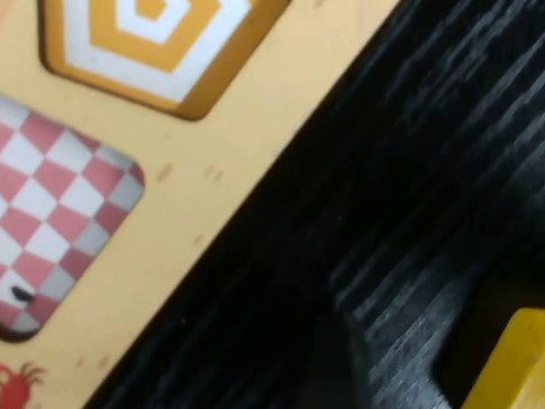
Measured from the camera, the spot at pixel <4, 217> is 10.7 cm away.
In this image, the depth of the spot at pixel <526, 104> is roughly 11.2 cm.
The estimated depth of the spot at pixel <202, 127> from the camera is 10.1 cm.
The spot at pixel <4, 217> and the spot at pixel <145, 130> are 2.6 cm apart.
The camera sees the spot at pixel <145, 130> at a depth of 10.1 cm.
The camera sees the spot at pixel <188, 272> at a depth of 11.5 cm.
